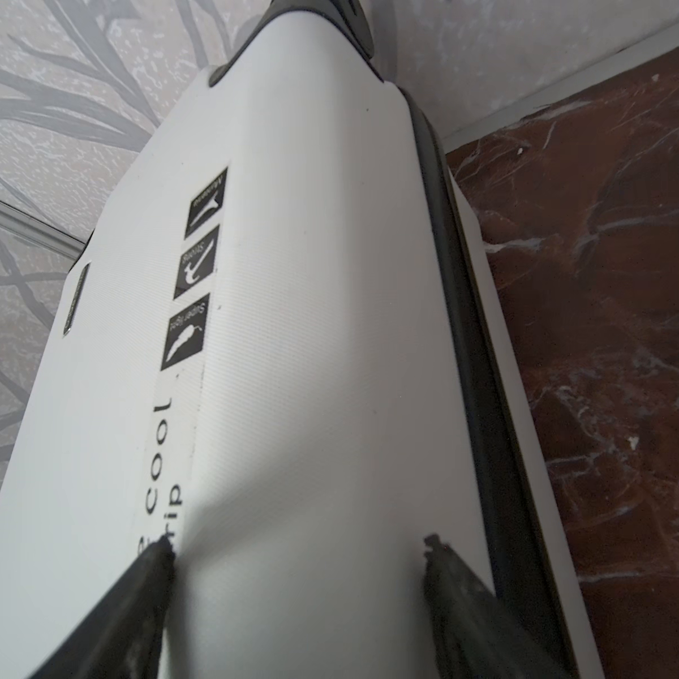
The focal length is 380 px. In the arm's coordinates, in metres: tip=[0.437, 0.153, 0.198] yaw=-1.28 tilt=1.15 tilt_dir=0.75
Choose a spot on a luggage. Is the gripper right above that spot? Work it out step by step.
Luggage: pixel (293, 412)
Going straight down, the gripper lands at: (288, 561)
Error right in the image ≈ 0.011 m
Error up in the image ≈ 0.031 m
Image right, in the arm's axes = (cos(yaw), sin(yaw)) = (cos(-1.28), sin(-1.28)) = (0.287, -0.958)
Image up, in the arm's axes = (-sin(yaw), cos(yaw)) = (0.958, 0.287)
Move = error right × image right + error up × image up = 0.011 × (0.287, -0.958) + 0.031 × (0.958, 0.287) = (0.033, -0.002) m
New position = tip + move = (0.437, 0.153) + (0.033, -0.002) = (0.470, 0.151) m
Distance to move = √(0.033² + (-0.002)²) = 0.033 m
Lined up (within 0.02 m)? 0.033 ≥ 0.02, so no
